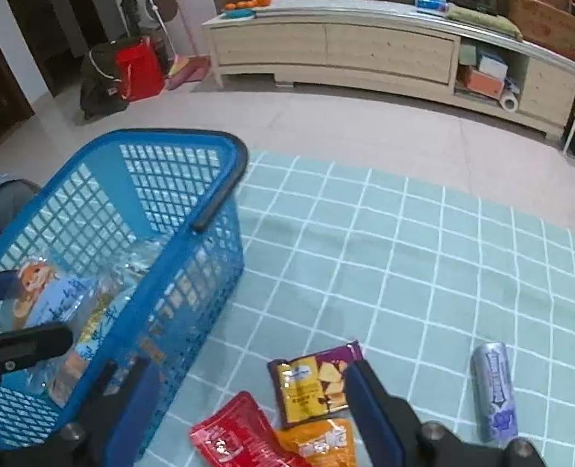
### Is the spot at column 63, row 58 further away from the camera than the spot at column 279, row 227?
Yes

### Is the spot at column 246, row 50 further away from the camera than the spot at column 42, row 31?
No

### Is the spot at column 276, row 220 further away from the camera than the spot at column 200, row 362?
Yes

